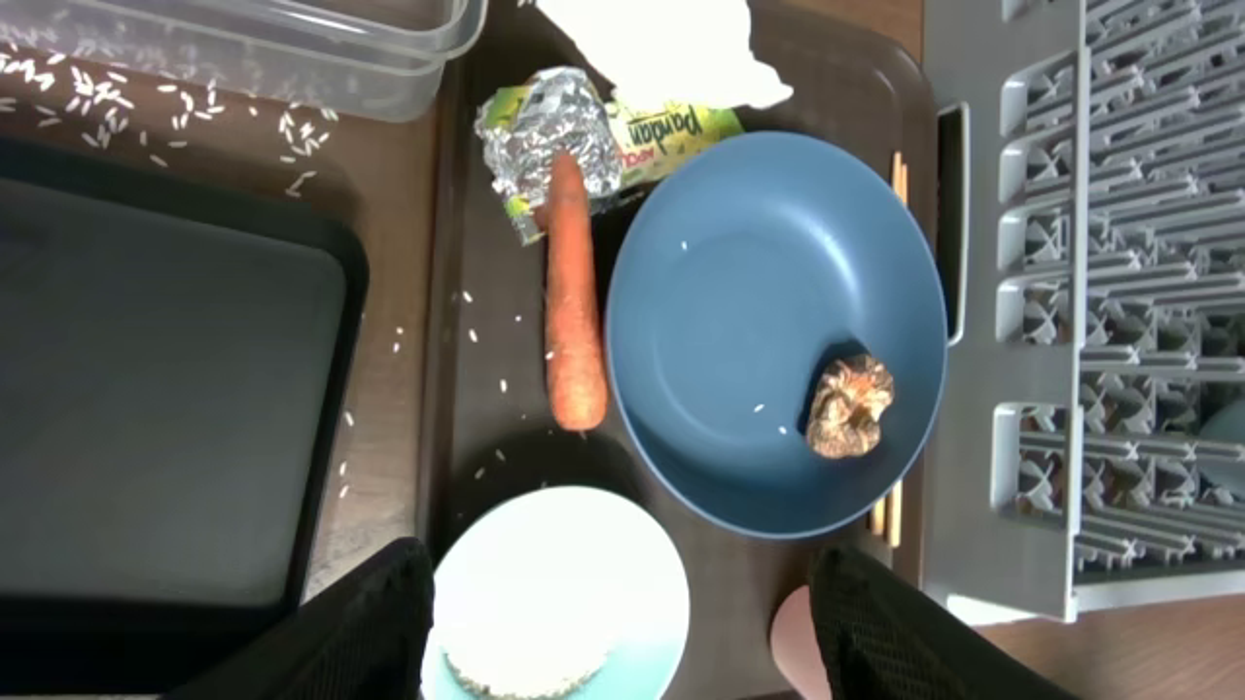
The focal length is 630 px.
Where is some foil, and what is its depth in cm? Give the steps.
Position in the image: (537, 135)
Edge pixels: (495, 176), (608, 121)
Span in the image = √((608 − 495)² + (176 − 121)²) = 126 px
Real span ≈ 6.2 cm
Depth = focal length × real span / span in the image = 630 × 6.2 / 126 = 31.0 cm
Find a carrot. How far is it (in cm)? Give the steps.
Position in the image: (572, 319)
Edge pixels: (554, 159), (582, 427)
Span in the image = √((582 − 554)² + (427 − 159)²) = 269 px
Real span ≈ 13.0 cm
Depth = focal length × real span / span in the image = 630 × 13.0 / 269 = 30.4 cm
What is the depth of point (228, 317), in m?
0.26
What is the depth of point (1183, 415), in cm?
47.1
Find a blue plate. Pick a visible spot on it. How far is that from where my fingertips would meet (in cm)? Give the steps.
Where the fingertips would meet: at (621, 574), depth ≈ 9.5 cm
Blue plate: at (775, 275), depth ≈ 36.4 cm
Ahead = object depth − fingertip depth = 36.4 − 9.5 = 26.9 cm
Right of the fingertips ≈ 8.6 cm
Down from the fingertips ≈ -7.7 cm
Straight-line distance = √(ahead² + right² + down²) = √(26.9² + 8.6² + (-7.7)²) = 29.3 cm
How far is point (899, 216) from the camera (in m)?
0.34
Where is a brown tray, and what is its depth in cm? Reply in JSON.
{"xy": [862, 104], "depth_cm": 39.2}
